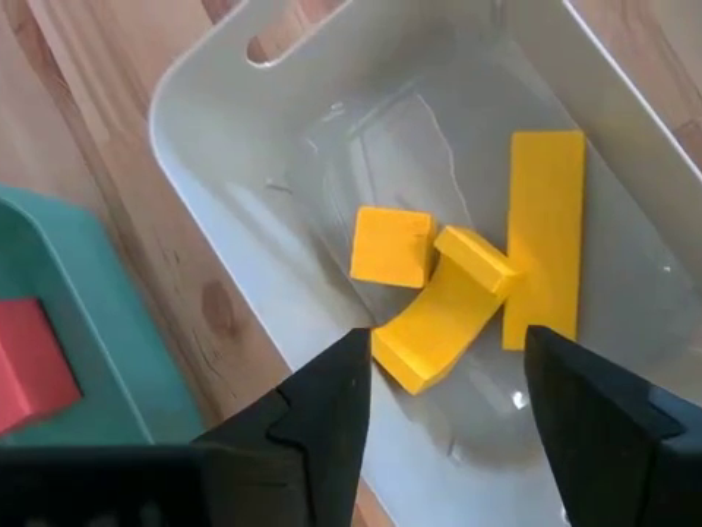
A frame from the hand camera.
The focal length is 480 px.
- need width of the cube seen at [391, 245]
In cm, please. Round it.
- roughly 3 centimetres
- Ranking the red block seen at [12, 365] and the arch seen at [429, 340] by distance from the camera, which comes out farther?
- the red block
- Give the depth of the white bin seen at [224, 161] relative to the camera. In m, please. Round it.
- roughly 0.19 metres
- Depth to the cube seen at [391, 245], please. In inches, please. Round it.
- roughly 8 inches
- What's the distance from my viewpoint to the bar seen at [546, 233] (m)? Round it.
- roughly 0.19 metres
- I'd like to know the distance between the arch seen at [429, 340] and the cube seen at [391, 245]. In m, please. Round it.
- roughly 0.04 metres
